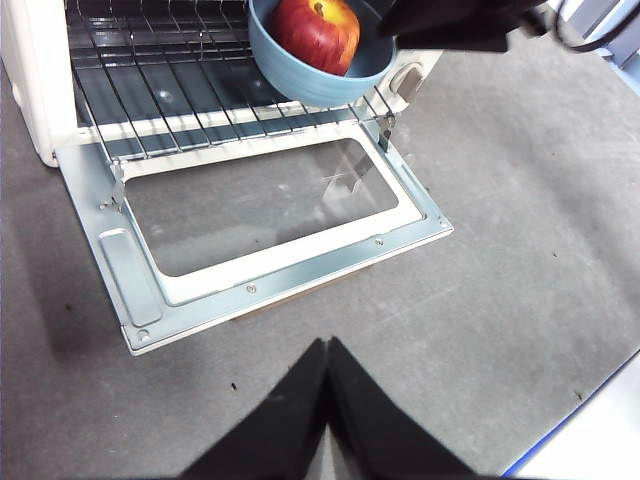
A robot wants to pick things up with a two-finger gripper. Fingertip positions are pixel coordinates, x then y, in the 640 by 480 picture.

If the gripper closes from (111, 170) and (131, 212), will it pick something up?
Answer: No

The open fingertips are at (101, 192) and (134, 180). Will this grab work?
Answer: Yes

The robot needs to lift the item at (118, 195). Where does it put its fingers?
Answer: [[88, 203], [140, 166]]

